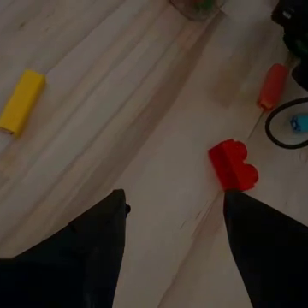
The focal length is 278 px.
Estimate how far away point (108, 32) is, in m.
0.37
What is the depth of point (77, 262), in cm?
5.8
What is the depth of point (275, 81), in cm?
40.5
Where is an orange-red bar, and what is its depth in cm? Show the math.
Location: (271, 85)
Edges: (263, 83), (283, 91)
Apparent size = sqrt((283 - 263)^2 + (91 - 83)^2) = 22 px
Real size: about 3.0 cm
Depth = focal length * real size / apparent size = 278 * 3.0 / 22 = 37.9 cm
